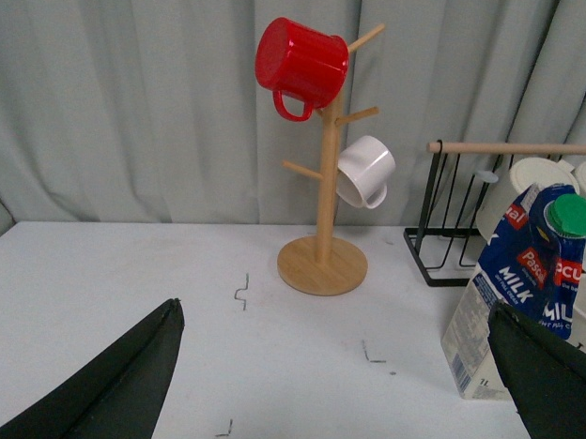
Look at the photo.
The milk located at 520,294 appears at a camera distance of 31.2 cm.
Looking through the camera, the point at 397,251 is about 57.0 cm away.
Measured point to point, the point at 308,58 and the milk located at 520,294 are 27.9 cm apart.
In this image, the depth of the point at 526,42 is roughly 45.9 cm.
